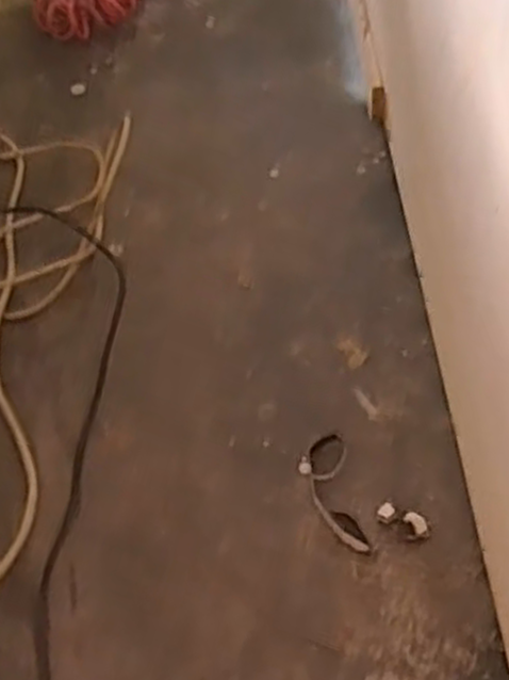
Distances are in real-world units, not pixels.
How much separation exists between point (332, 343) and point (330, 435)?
0.133 m

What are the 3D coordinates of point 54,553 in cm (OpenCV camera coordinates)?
(-20.2, 21.6, 87.0)

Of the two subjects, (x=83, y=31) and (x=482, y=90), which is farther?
(x=83, y=31)

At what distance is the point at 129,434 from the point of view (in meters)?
0.944

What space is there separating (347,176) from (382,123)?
113 millimetres

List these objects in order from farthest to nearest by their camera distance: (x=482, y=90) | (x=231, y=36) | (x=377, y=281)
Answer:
(x=231, y=36) > (x=377, y=281) > (x=482, y=90)

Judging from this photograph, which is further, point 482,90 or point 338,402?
point 338,402

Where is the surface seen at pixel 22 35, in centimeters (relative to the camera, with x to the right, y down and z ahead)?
(-39.6, -52.1, 143.1)

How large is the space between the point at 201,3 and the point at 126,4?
135 millimetres

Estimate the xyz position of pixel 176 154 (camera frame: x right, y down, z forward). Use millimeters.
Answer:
(-117, -279, 1254)

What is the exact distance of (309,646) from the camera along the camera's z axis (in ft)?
2.597

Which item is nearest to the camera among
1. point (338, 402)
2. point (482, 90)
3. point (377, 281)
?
point (482, 90)

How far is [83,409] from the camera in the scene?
97.8cm

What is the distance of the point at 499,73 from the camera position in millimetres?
595

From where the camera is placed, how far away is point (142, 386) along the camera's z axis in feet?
3.209

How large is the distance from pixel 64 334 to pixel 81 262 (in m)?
0.108

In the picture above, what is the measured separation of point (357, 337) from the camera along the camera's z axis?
3.314ft

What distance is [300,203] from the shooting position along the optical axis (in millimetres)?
1165

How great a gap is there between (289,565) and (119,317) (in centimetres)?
36.5

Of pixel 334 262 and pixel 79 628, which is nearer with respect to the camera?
pixel 79 628

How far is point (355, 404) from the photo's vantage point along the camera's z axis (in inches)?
37.41

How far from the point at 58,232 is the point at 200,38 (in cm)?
51.0

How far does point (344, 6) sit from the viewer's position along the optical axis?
142.1 cm
